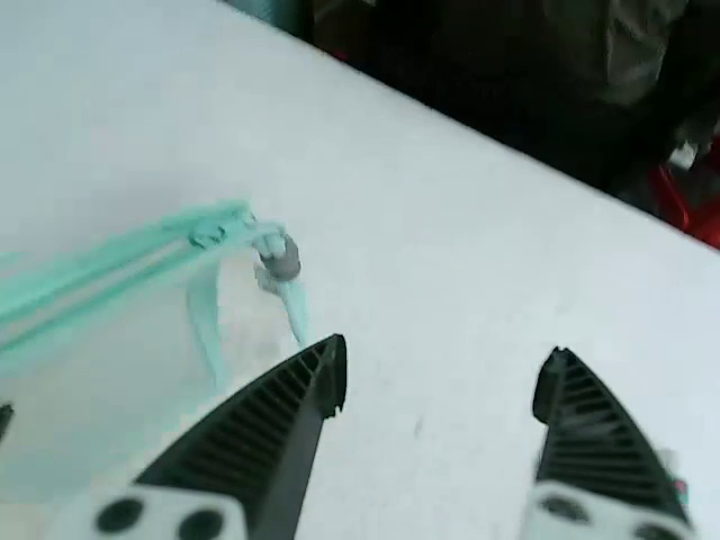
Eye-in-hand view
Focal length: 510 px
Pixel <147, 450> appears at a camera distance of 33.1 centimetres.
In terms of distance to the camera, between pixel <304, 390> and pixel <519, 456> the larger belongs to pixel <519, 456>.
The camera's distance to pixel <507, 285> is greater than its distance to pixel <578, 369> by 31.7 centimetres.
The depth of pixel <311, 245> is 41.9 centimetres.
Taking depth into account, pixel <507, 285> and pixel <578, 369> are 32.5 centimetres apart.
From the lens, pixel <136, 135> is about 44.4 centimetres away.
